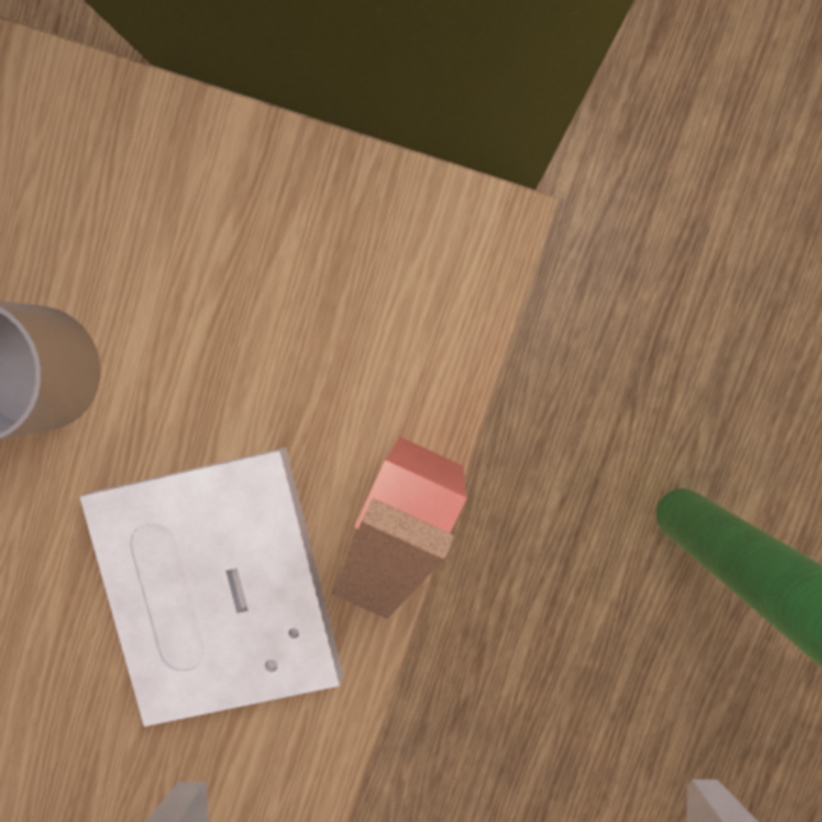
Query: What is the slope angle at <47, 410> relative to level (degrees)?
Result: 90
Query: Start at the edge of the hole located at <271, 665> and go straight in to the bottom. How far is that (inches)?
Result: 0.3
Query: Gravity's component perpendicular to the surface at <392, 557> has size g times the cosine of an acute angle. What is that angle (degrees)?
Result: 58
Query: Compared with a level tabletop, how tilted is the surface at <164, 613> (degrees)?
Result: 0
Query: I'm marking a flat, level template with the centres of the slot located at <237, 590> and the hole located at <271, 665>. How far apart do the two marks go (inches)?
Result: 2.4
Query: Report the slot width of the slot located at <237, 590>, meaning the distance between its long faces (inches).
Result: 0.4
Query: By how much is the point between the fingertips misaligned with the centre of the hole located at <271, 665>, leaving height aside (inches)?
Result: 8.2
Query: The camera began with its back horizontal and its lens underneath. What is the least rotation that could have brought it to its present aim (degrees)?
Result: 6
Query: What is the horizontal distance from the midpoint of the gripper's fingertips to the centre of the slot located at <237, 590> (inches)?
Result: 7.4
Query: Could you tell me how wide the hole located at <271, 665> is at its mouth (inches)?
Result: 0.4
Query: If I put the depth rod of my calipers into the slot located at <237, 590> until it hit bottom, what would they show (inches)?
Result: 0.5
